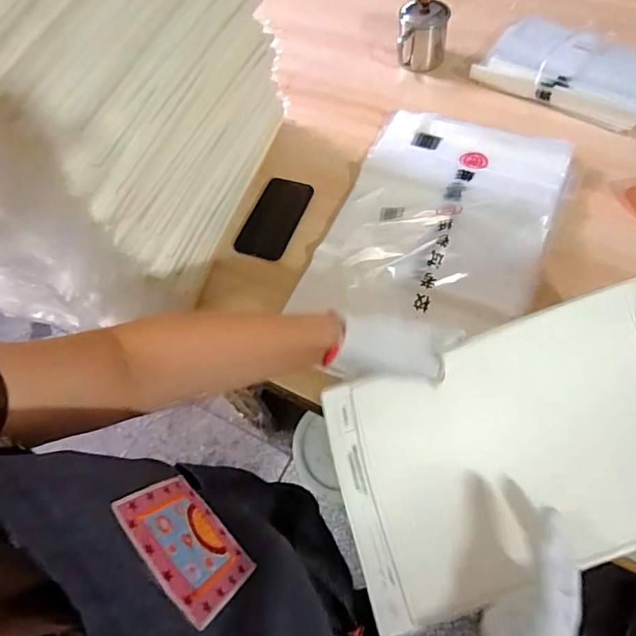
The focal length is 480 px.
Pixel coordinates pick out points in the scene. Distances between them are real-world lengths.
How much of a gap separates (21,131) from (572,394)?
1.842 feet

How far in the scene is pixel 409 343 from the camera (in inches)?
16.82

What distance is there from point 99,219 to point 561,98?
2.403ft

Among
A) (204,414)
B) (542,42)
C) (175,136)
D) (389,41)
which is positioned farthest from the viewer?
(204,414)

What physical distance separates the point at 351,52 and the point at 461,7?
27.3cm

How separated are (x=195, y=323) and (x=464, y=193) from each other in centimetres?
45.1

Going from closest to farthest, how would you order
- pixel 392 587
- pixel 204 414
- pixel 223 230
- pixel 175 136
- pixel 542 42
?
pixel 392 587 < pixel 175 136 < pixel 223 230 < pixel 542 42 < pixel 204 414

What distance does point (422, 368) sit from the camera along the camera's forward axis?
424 mm

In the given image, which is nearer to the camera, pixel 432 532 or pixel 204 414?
pixel 432 532

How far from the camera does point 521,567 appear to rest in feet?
1.485

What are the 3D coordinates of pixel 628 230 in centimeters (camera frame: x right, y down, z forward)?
(44.4, -12.6, 66.1)

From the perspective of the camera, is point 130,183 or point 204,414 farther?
point 204,414

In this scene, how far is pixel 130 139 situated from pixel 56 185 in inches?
3.41

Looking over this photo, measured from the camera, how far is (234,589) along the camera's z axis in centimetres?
29.7

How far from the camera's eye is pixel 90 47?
1.327 ft

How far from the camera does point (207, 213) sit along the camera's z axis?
65.1 cm

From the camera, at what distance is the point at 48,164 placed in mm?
410

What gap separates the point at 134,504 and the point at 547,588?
34.3 cm

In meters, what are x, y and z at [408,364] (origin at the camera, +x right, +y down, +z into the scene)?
(0.080, 0.040, 0.422)

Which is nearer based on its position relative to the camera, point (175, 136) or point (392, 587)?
point (392, 587)

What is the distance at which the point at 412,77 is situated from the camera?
877 mm

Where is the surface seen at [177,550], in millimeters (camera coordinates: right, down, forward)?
(-80, 132, 288)

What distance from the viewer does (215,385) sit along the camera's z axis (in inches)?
17.21
